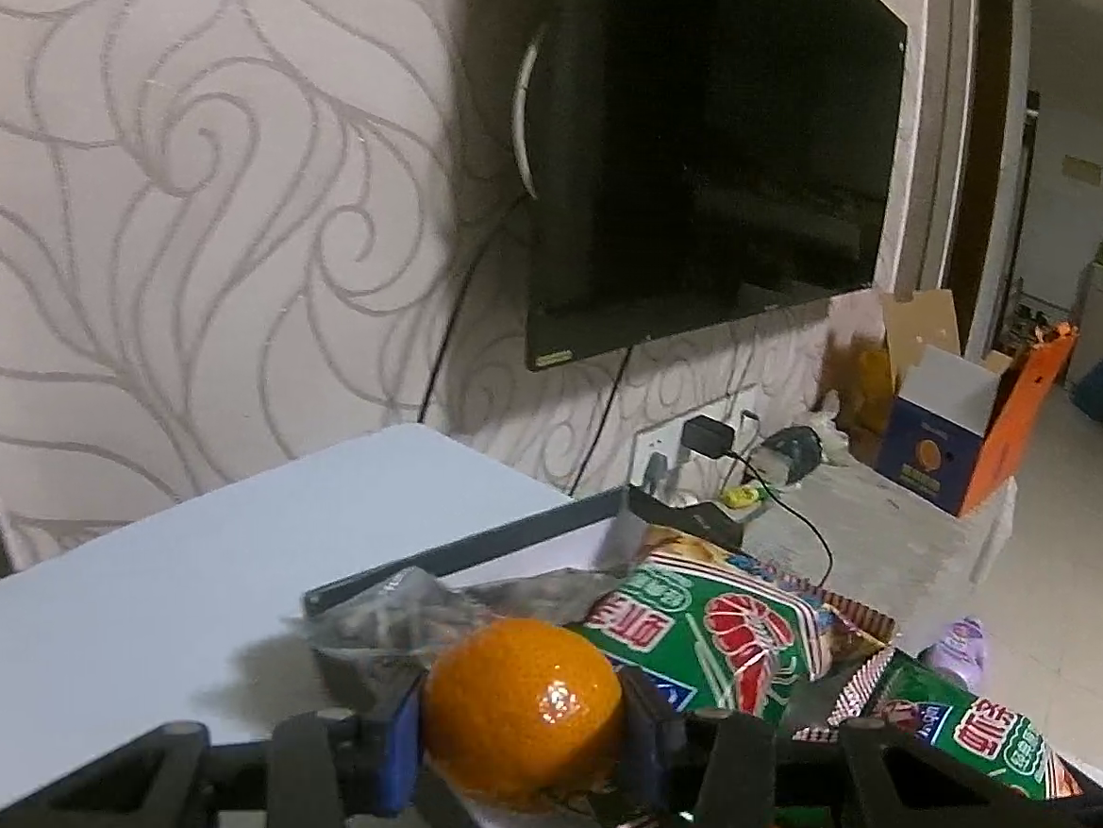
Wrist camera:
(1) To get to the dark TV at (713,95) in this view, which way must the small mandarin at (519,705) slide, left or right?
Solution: Right.
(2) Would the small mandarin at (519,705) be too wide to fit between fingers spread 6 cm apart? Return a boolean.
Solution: False
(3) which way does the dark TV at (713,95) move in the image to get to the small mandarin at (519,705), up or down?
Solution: Down.
